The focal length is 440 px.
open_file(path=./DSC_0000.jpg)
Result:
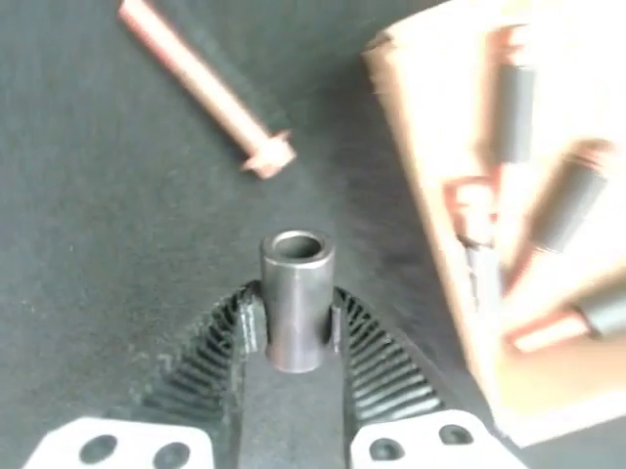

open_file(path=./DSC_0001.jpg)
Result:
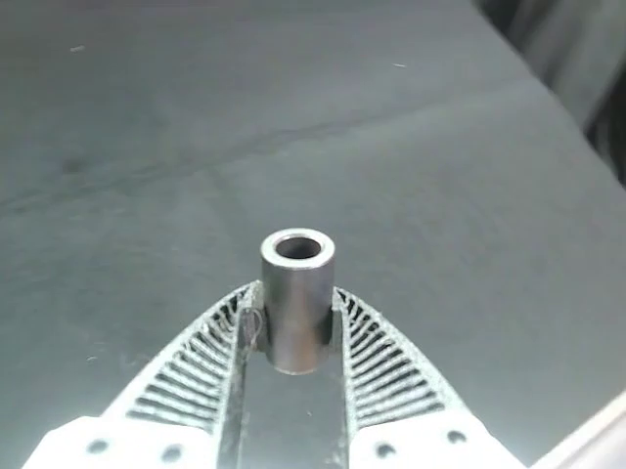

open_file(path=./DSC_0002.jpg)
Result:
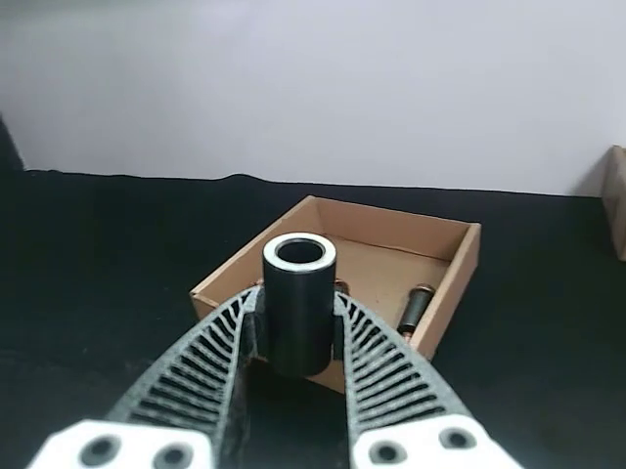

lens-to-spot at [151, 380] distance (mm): 91
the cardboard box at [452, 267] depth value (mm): 299
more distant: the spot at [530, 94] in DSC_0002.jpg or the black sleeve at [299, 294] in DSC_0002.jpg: spot at [530, 94] in DSC_0002.jpg
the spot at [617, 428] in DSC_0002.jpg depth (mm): 230
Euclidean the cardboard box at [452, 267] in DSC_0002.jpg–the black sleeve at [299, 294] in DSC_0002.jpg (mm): 209
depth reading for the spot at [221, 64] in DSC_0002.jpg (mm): 483
